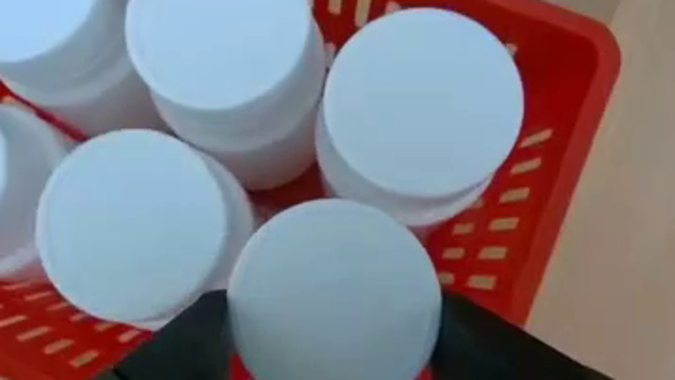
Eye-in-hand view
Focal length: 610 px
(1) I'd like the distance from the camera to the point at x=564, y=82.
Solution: ~0.132 m
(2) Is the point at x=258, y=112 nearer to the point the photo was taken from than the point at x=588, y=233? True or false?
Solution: true
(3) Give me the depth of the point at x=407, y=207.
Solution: ~0.109 m
